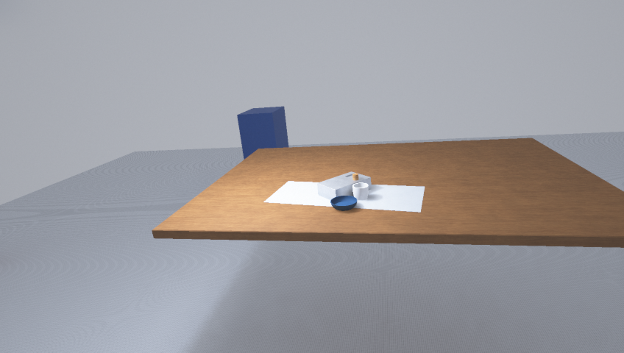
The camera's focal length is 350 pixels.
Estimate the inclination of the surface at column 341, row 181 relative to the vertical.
90°

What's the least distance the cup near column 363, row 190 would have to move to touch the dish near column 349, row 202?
2.1 cm

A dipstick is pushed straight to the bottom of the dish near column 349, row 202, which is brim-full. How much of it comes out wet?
1.7 cm

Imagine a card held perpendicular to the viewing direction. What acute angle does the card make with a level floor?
71°

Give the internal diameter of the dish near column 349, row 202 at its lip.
7.7 cm

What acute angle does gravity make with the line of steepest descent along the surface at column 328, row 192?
1°

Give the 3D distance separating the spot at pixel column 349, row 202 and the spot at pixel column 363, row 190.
5.7 cm

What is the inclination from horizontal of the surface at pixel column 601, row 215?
0°

